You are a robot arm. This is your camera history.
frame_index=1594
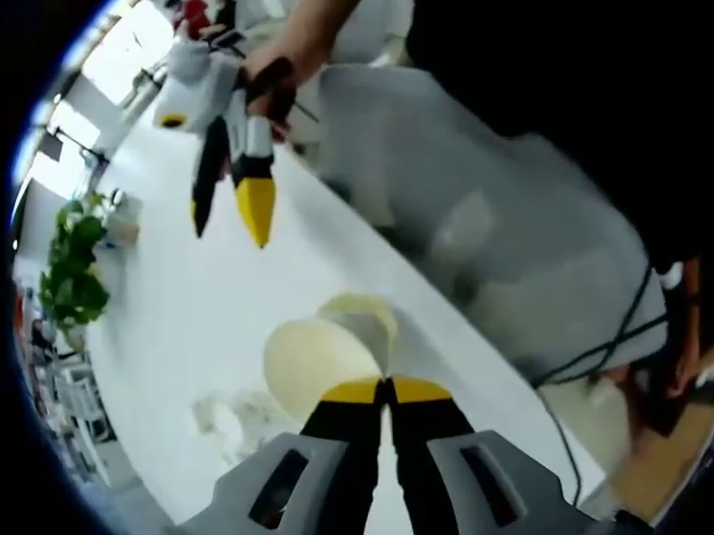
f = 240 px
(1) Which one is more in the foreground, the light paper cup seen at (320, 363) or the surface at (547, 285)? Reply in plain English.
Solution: the light paper cup seen at (320, 363)
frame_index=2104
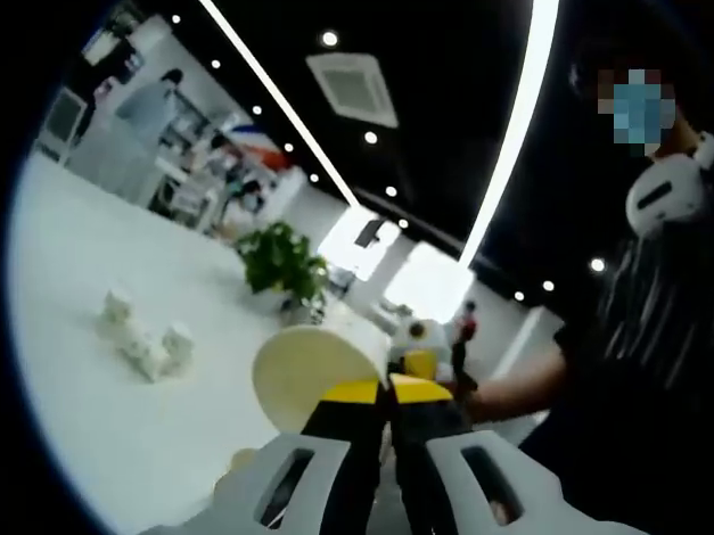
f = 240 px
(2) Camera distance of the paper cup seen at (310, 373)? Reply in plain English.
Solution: It's about 0.106 meters away.
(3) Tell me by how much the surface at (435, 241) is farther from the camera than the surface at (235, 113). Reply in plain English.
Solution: Depth difference is 1.550 meters.
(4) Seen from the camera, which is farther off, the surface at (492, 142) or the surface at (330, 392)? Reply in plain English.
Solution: the surface at (492, 142)
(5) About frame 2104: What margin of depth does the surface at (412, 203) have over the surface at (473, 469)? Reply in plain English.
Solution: Something like 4.429 meters.
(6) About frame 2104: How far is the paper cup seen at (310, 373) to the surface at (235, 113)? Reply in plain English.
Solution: The distance is about 5.664 meters.
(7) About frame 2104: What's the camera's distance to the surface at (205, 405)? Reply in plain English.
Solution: 0.289 meters.
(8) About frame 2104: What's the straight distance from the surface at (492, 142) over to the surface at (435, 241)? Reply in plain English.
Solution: It comes to 3.565 meters.
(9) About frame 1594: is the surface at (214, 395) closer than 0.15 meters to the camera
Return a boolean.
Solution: false
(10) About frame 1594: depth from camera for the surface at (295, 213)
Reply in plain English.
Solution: It's roughly 0.321 meters from the lens.
